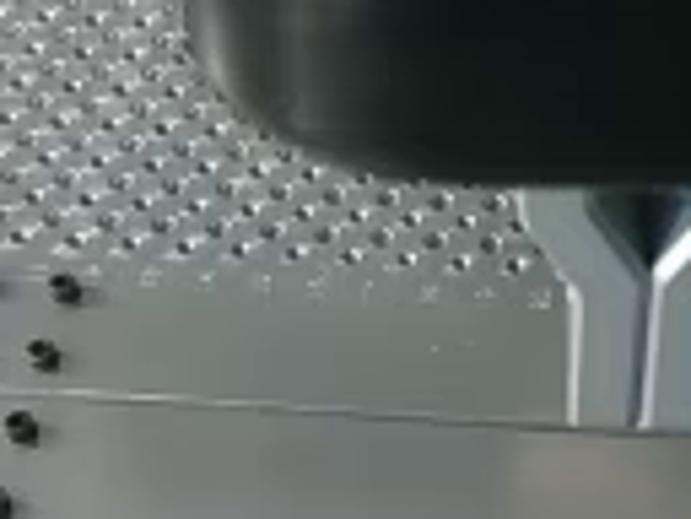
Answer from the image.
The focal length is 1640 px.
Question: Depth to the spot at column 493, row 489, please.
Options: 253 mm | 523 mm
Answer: 523 mm

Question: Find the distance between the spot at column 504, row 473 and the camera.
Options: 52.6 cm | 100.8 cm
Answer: 52.6 cm

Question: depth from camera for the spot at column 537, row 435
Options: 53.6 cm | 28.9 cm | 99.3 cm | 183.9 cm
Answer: 53.6 cm

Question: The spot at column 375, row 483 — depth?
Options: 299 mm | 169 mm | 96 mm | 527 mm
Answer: 527 mm

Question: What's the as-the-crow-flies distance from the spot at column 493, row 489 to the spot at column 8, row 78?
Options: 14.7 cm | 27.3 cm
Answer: 27.3 cm

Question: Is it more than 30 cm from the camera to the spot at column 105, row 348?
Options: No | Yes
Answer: Yes

